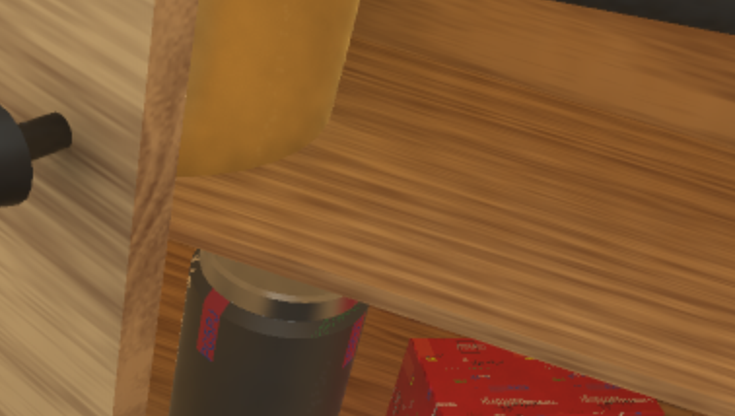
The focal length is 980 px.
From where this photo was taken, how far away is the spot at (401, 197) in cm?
43.2 centimeters or so.
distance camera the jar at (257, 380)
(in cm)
That's 45.5 centimeters.
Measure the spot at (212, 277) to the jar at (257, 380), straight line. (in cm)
My estimate is 5.3 centimeters.
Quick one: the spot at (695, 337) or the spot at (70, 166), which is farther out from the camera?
I think the spot at (695, 337).
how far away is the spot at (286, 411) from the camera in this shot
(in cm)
About 46.8 centimeters from the camera.
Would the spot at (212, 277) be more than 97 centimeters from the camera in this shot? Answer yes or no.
No.
